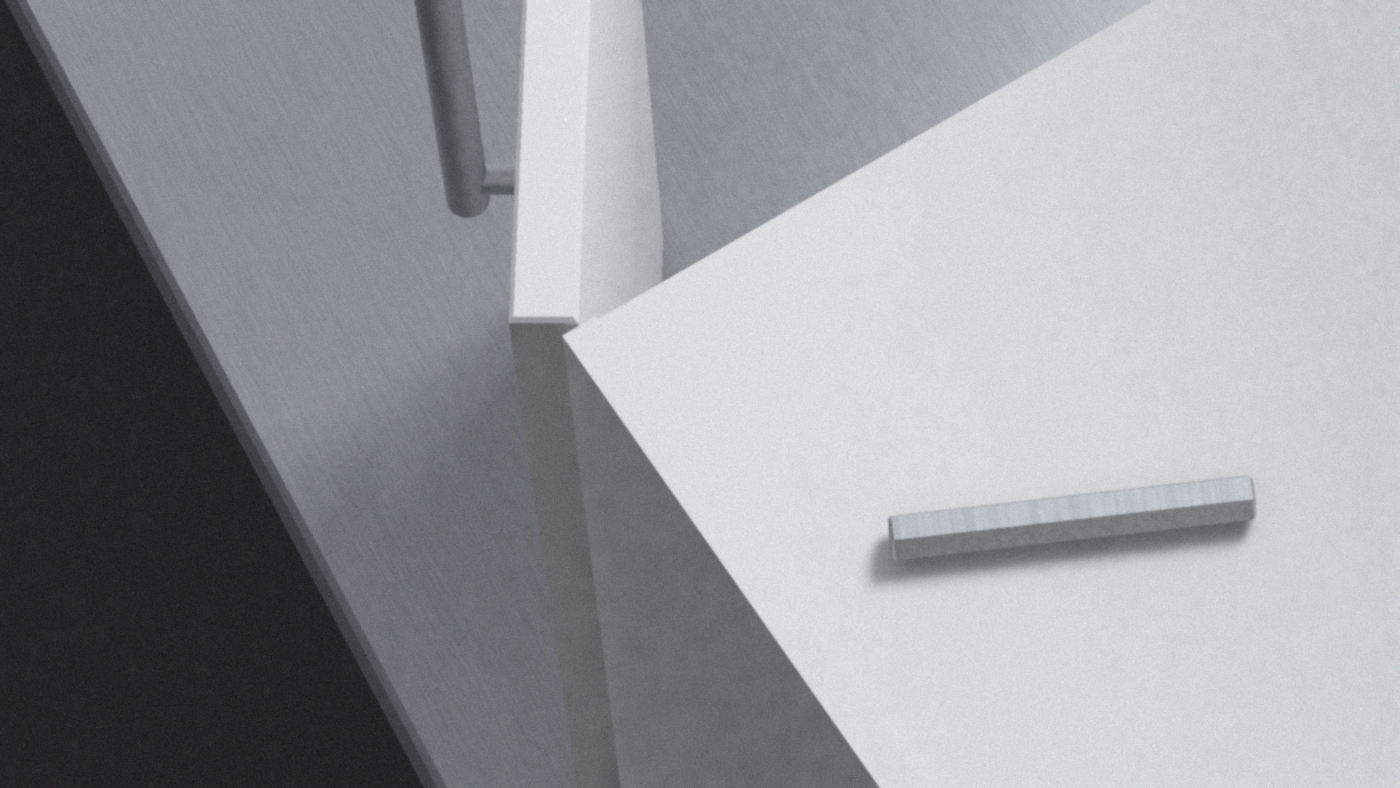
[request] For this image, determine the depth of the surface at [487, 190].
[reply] Approximately 1.38 m.
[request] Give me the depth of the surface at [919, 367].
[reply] The depth is 1.13 m.
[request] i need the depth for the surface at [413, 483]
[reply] About 1.45 m from the camera.
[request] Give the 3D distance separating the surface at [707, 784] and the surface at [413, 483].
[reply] Best guess: 0.22 m.
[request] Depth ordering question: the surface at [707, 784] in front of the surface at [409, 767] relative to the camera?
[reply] yes
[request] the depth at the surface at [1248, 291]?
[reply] 1.13 m, roughly.
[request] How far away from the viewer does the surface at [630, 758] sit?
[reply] Close to 1.31 m.
